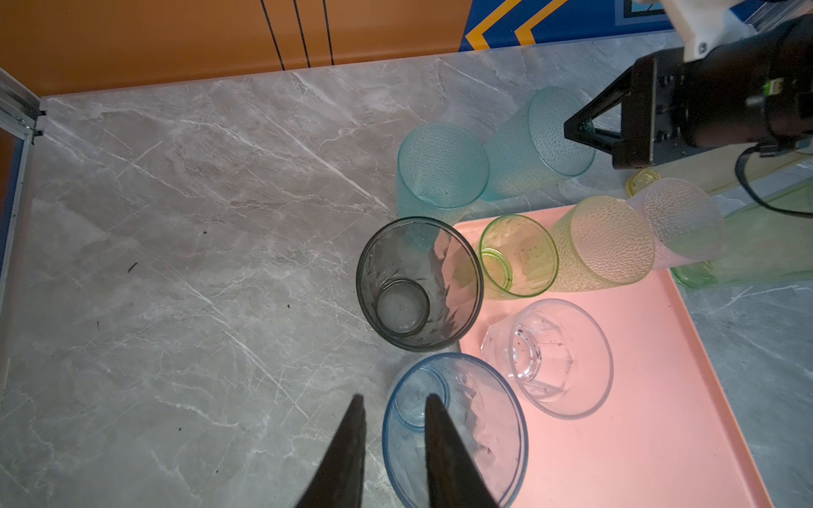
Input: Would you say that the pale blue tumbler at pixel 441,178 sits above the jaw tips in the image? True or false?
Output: true
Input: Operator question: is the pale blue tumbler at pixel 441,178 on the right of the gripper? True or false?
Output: true
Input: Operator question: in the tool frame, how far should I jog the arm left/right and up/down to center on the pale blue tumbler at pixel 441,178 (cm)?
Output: 3.6 cm to the right / 3.0 cm up
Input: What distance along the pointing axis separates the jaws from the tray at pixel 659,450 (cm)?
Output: 11.0 cm
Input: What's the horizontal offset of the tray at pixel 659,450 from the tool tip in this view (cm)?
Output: 26.7 cm to the right
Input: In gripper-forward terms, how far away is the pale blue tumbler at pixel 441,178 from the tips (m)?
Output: 0.173 m
